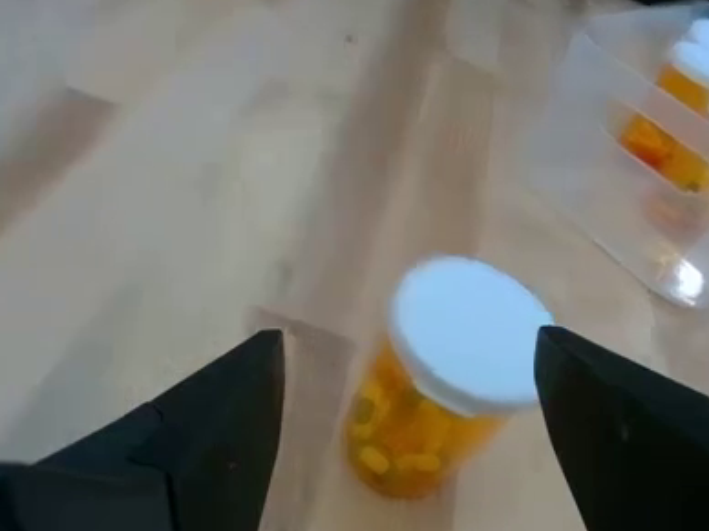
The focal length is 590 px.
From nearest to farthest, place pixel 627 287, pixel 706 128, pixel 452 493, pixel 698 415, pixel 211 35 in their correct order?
pixel 698 415 < pixel 452 493 < pixel 706 128 < pixel 627 287 < pixel 211 35

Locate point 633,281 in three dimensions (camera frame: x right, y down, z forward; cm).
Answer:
(14.0, 0.8, 29.5)

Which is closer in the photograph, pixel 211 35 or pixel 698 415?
pixel 698 415

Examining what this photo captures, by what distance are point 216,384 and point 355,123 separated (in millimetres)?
259

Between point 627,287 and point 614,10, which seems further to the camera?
point 614,10

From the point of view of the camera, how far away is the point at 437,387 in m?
0.143

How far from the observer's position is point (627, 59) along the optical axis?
32.6 cm

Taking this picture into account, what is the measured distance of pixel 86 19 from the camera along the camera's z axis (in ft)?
1.049

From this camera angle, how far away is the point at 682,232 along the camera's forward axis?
0.891 ft

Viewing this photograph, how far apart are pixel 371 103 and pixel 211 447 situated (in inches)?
11.63

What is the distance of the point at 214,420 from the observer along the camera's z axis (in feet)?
0.238

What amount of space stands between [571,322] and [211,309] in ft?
0.514

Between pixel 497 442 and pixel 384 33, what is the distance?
29.8 cm

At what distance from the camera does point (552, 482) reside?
0.208m

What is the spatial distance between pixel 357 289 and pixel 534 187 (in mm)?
140

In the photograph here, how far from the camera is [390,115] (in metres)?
0.337

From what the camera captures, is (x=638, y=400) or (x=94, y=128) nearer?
(x=638, y=400)

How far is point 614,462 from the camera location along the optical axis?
78 mm

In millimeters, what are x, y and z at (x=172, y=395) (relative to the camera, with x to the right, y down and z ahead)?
(-24, 17, 79)

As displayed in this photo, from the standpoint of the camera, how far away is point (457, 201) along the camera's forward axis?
0.300m

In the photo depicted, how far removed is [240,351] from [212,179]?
7.10 inches

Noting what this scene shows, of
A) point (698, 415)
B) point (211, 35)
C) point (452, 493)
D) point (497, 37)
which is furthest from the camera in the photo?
point (497, 37)

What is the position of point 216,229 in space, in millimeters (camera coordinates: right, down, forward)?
(-57, -15, 245)
